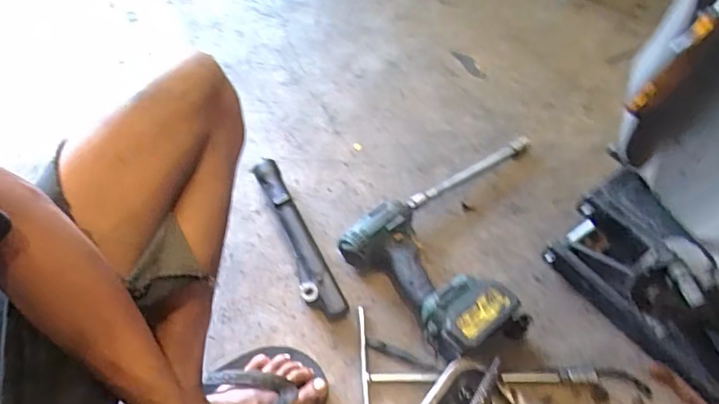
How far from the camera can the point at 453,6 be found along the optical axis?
1114mm

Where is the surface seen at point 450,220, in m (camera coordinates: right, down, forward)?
(0.146, 0.031, 0.803)

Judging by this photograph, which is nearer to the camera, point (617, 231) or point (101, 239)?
point (101, 239)

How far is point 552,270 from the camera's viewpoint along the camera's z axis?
0.78m

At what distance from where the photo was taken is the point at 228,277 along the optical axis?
75.0 centimetres

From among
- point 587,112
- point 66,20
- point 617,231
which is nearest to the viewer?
point 617,231

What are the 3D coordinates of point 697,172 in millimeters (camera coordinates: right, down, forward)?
(399, -34, 607)

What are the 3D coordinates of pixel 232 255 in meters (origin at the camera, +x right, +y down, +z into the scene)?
(-0.205, 0.086, 0.778)

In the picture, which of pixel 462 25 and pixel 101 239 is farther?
pixel 462 25

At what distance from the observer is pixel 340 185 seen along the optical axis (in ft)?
2.79

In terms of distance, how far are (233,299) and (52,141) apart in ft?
3.42

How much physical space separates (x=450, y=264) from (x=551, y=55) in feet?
1.99

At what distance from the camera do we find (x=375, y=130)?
93.4 centimetres

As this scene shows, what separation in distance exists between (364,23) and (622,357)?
79.6 centimetres

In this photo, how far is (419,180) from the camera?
2.843 feet

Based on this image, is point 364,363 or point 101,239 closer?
point 101,239

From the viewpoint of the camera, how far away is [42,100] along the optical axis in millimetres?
1398

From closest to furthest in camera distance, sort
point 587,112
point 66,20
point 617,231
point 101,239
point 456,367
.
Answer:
point 101,239, point 456,367, point 617,231, point 587,112, point 66,20

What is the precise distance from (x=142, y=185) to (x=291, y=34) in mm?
717

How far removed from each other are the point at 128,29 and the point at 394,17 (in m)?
0.65

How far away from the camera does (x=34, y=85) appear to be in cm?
138.7

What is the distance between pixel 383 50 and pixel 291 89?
22.3 centimetres

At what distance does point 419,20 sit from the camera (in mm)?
1068
